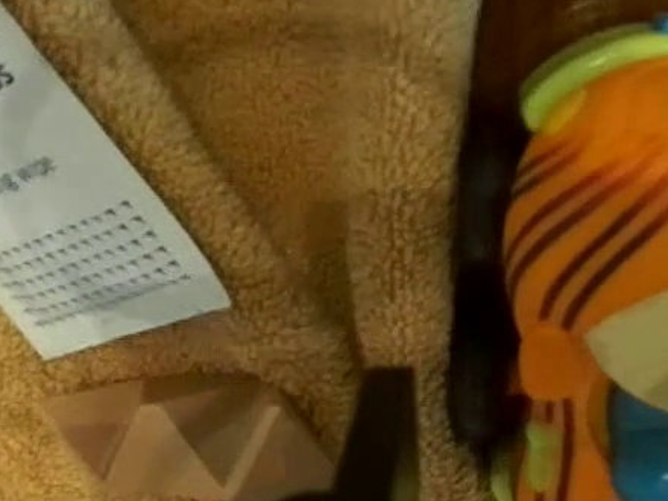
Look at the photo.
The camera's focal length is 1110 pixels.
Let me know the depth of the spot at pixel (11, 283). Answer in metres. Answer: About 0.255 metres.
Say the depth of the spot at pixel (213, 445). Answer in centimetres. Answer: About 24.2 centimetres.
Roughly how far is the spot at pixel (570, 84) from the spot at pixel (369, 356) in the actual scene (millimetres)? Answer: About 71 millimetres.
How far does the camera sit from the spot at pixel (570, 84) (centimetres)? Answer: About 20.7 centimetres.
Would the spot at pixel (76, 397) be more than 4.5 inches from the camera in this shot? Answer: Yes.
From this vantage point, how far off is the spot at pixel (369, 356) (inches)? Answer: About 9.3 inches.
